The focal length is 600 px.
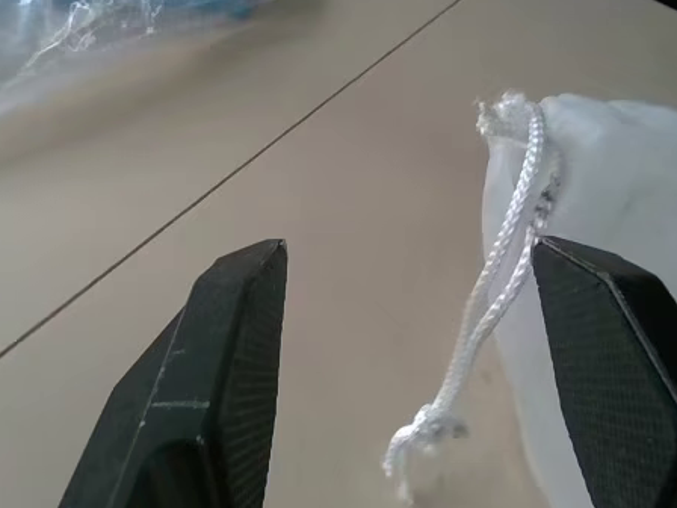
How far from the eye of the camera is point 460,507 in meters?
0.193

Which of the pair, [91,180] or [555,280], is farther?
[91,180]

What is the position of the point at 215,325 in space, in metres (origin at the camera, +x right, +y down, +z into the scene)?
(-0.015, 0.009, 0.073)

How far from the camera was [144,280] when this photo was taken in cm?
22.3

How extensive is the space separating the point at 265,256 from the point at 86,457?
0.129 ft

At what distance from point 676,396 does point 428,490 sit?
0.147 m

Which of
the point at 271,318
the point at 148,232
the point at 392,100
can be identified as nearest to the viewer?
the point at 271,318

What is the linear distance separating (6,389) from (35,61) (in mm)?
147

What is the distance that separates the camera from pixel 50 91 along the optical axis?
0.253 m

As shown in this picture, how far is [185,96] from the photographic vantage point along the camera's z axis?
11.90 inches

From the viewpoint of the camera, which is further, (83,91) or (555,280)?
(83,91)

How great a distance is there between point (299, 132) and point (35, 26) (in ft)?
0.429

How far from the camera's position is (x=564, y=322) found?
0.090 m

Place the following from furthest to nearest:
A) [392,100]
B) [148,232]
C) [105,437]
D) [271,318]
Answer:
[392,100] → [148,232] → [271,318] → [105,437]

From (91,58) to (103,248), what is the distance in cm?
9.7

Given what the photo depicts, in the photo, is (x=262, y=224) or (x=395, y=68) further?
(x=395, y=68)

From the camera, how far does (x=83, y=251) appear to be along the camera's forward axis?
226 mm

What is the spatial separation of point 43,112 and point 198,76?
83 millimetres

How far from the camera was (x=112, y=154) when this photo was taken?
0.863 ft

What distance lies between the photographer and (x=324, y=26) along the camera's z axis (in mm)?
385

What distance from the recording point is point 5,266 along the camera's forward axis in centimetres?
21.4

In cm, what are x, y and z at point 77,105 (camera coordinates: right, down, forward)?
(-12.2, -7.0, 27.7)

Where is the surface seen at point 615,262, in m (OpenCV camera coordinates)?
(0.040, 0.001, 0.084)
